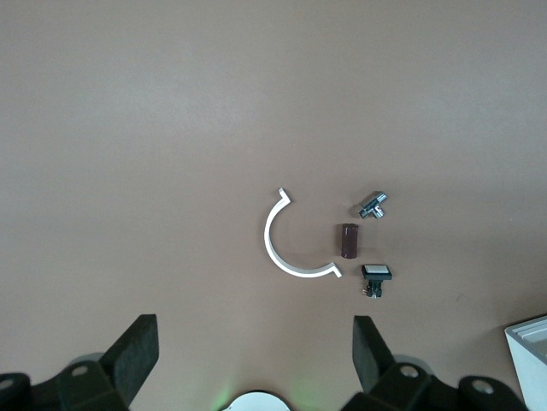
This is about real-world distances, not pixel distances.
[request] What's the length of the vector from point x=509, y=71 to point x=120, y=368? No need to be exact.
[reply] 70 centimetres
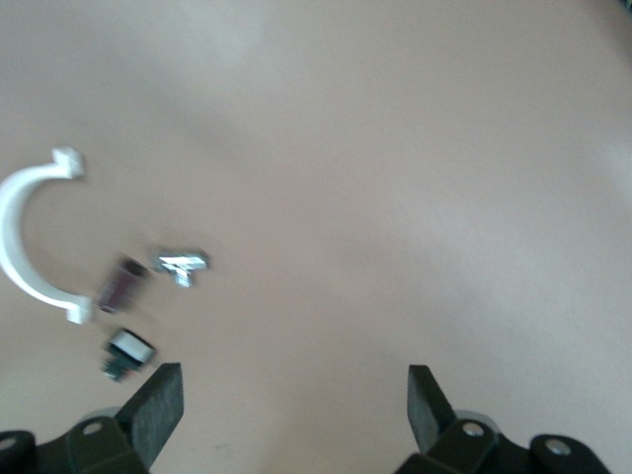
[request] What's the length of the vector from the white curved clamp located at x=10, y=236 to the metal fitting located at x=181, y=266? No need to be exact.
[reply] 20 centimetres
